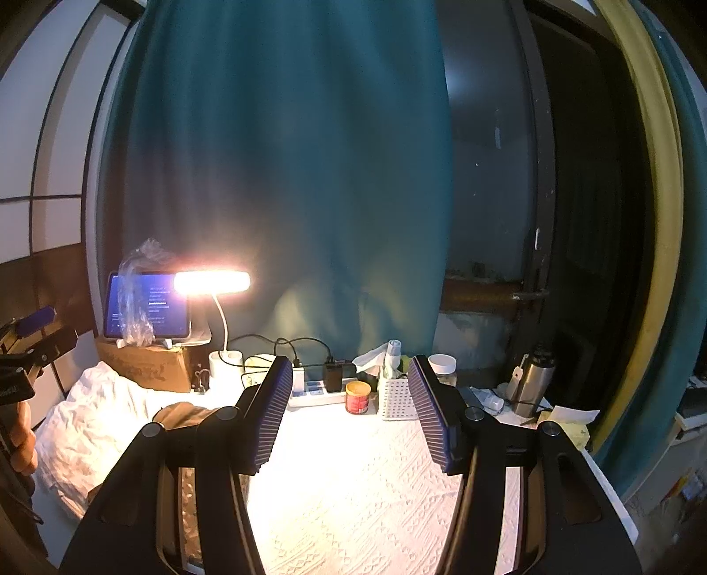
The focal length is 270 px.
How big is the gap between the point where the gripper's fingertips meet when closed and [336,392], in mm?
530

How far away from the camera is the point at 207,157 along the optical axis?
50.6 cm

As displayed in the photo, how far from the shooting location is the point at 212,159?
507 millimetres

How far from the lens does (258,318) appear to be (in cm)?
61.8

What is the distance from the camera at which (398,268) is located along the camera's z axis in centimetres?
53.4

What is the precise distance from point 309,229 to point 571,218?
706mm

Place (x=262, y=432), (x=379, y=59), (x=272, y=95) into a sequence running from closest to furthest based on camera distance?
(x=262, y=432) < (x=379, y=59) < (x=272, y=95)

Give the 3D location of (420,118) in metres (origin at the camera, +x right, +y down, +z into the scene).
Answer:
(0.126, -0.300, 0.403)

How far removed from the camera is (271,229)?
1.775 ft

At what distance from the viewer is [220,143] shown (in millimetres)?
494

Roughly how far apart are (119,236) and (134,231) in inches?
2.69

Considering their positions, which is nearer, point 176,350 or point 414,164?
point 414,164

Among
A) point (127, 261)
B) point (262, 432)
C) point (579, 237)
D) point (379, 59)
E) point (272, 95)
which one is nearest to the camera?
point (262, 432)

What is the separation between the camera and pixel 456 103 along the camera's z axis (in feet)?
1.740

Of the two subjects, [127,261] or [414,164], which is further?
[127,261]

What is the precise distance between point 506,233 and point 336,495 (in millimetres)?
691

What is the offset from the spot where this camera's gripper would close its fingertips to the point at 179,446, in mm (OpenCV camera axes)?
(-53, 12, -68)

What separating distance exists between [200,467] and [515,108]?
33.70 inches

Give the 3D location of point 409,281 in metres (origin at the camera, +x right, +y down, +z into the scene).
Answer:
(0.120, -0.015, 0.541)

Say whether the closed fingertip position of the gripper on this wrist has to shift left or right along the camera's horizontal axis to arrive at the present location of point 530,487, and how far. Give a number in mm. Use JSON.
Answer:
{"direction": "right", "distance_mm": 50}

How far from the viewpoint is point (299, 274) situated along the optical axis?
56.4 cm

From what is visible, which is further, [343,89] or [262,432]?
[343,89]

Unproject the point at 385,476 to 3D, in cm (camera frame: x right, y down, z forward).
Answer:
(6.4, 33.0, 39.5)

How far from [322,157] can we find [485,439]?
516 mm

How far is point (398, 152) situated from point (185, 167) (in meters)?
0.481

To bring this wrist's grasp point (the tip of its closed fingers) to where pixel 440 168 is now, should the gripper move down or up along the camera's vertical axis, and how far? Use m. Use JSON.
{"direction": "up", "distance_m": 0.253}

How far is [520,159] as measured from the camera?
553mm
